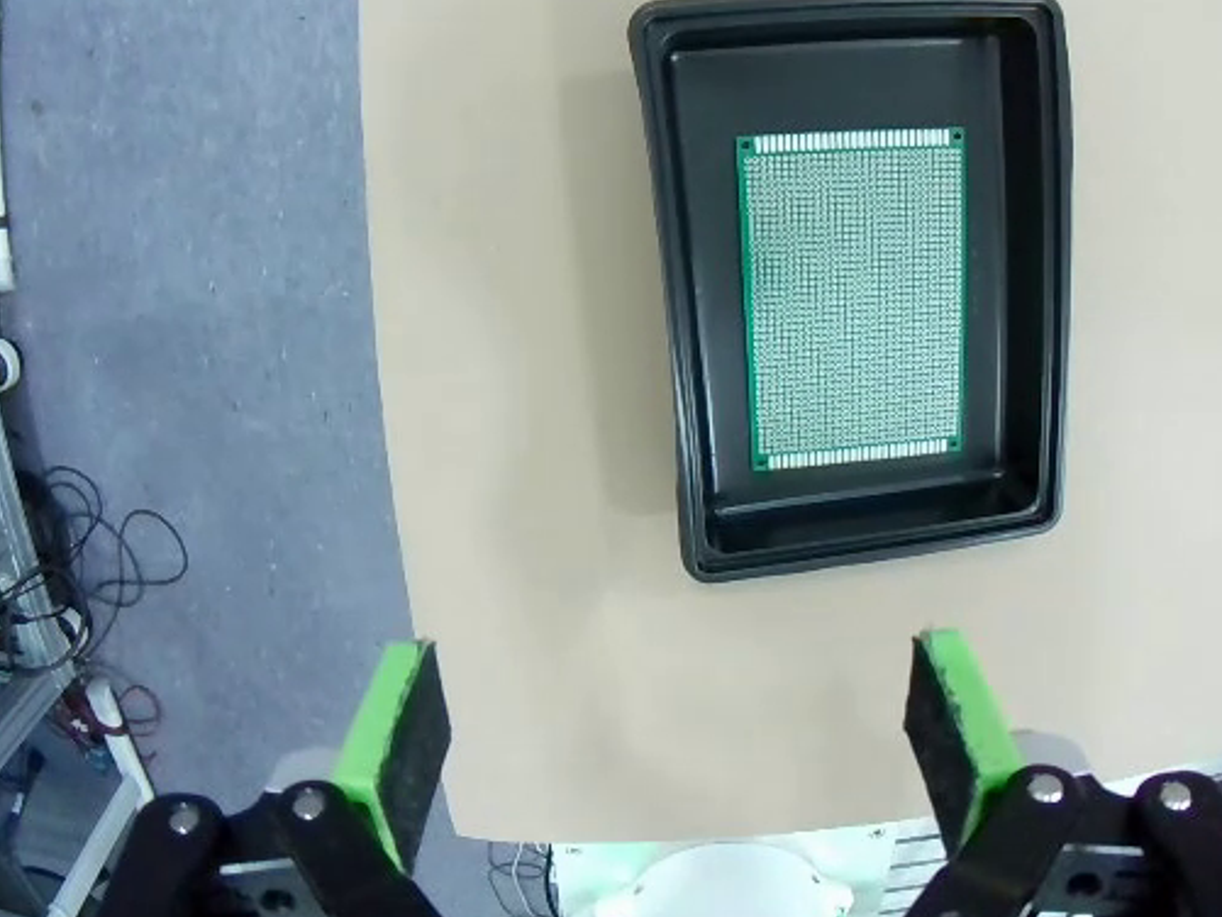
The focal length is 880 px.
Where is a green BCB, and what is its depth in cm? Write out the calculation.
Location: (852, 298)
Endpoints: (850, 132), (860, 462)
Span in the image = √((860 − 850)² + (462 − 132)²) = 330 px
Physical span ≈ 11.9 cm
Depth = focal length × physical span ÷ span in the image = 880 × 11.9 ÷ 330 = 31.7 cm
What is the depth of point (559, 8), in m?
0.267
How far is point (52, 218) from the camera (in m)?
1.098
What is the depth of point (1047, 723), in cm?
37.0
